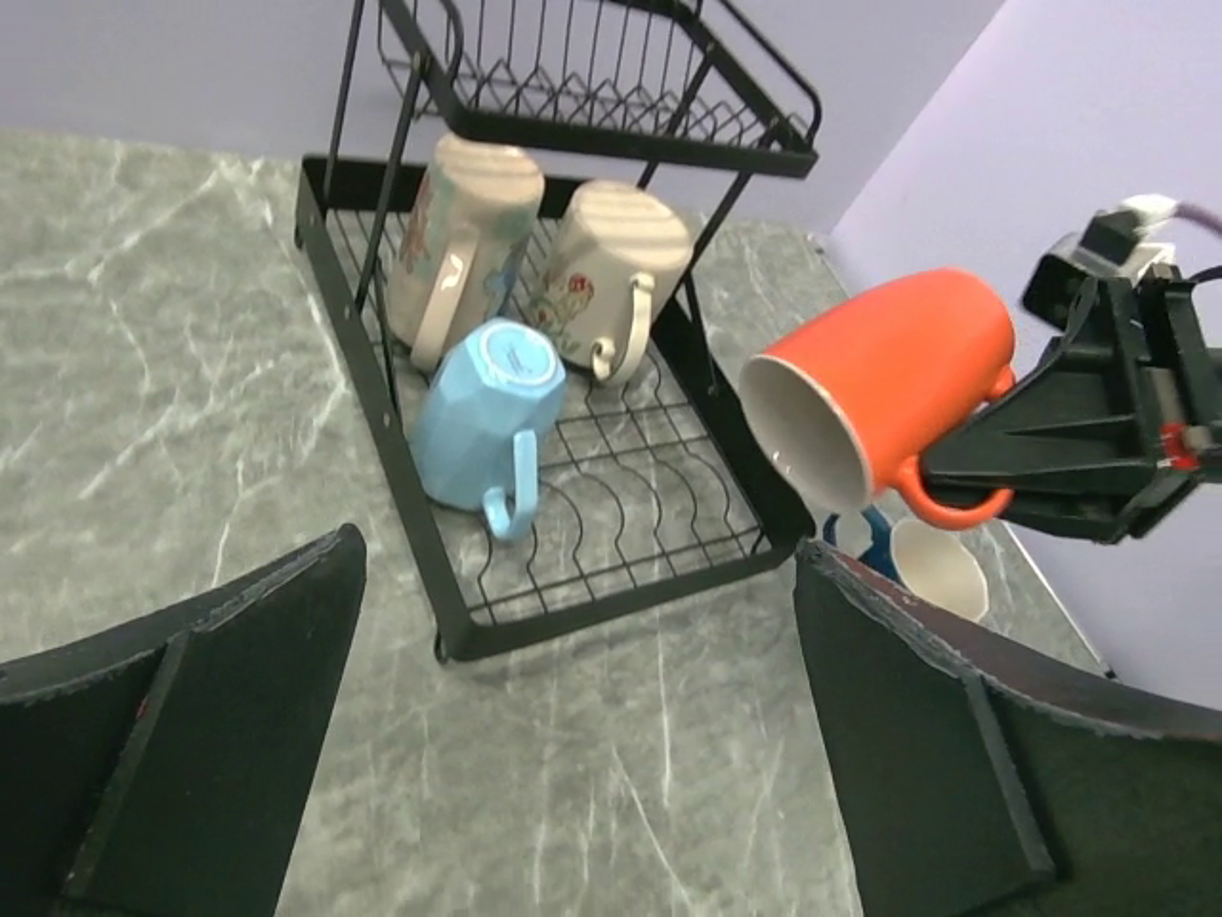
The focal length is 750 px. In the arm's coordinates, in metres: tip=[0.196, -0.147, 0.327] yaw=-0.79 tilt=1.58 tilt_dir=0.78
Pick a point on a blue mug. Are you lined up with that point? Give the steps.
Blue mug: at (493, 400)
Where the gripper would land if lowered straight down: (336, 868)
Offset right in the picture ≈ 0.017 m
Offset up in the picture ≈ 0.221 m
Picture right, in the arm's axes = (cos(yaw), sin(yaw)) = (cos(-0.79), sin(-0.79)) = (0.704, -0.710)
Picture up, in the arm's axes = (-sin(yaw), cos(yaw)) = (0.710, 0.704)
Move = offset right × picture right + offset up × picture up = 0.017 × (0.704, -0.710) + 0.221 × (0.710, 0.704) = (0.169, 0.144) m
New position = tip + move = (0.196, -0.147) + (0.169, 0.144) = (0.365, -0.003) m
Distance to move = √(0.169² + 0.144²) = 0.222 m
Lined up (within 0.02 m)? 0.222 ≥ 0.02, so no
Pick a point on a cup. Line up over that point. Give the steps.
Cup: at (482, 190)
Where the gripper would land if lowered straight down: (336, 868)
Offset right in the picture ≈ -0.020 m, after correcting for the viewing angle (in raw pixels, the point is right of the landing spot)
Offset up in the picture ≈ 0.351 m
Picture right, in the arm's axes = (cos(yaw), sin(yaw)) = (cos(-0.79), sin(-0.79)) = (0.704, -0.710)
Picture up, in the arm's axes = (-sin(yaw), cos(yaw)) = (0.710, 0.704)
Move = offset right × picture right + offset up × picture up = -0.020 × (0.704, -0.710) + 0.351 × (0.710, 0.704) = (0.235, 0.261) m
New position = tip + move = (0.196, -0.147) + (0.235, 0.261) = (0.431, 0.114) m
Distance to move = √(0.235² + 0.261²) = 0.351 m
Lined up before moving (within 0.02 m)? 0.351 ≥ 0.02, so no
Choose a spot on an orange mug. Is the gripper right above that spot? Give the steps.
Orange mug: at (854, 392)
Where the gripper would land if lowered straight down: (336, 868)
Offset right in the picture ≈ 0.124 m
Offset up in the picture ≈ 0.126 m
Picture right, in the arm's axes = (cos(yaw), sin(yaw)) = (cos(-0.79), sin(-0.79)) = (0.704, -0.710)
Picture up, in the arm's axes = (-sin(yaw), cos(yaw)) = (0.710, 0.704)
Move = offset right × picture right + offset up × picture up = 0.124 × (0.704, -0.710) + 0.126 × (0.710, 0.704) = (0.177, 0.001) m
New position = tip + move = (0.196, -0.147) + (0.177, 0.001) = (0.373, -0.146) m
Distance to move = √(0.177² + 0.001²) = 0.177 m
Lined up (within 0.02 m)? 0.177 ≥ 0.02, so no
